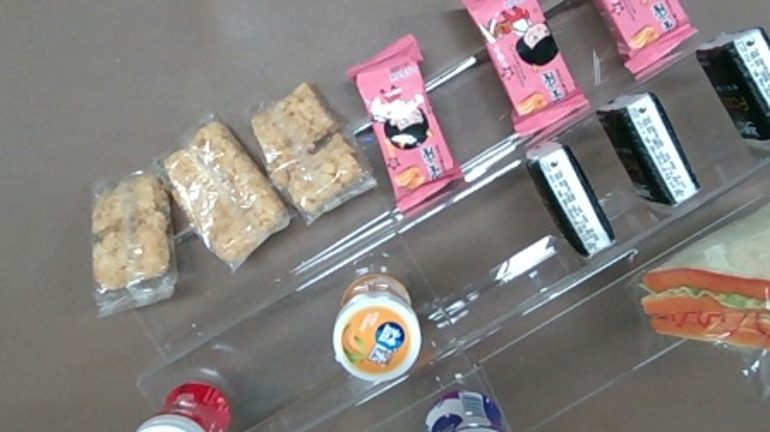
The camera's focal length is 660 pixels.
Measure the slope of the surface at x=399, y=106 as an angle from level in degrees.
1 deg
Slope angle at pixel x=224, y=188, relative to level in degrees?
21 deg
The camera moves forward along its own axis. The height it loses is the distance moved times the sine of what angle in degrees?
84 deg
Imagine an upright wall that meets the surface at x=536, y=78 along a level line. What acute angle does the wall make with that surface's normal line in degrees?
6 deg
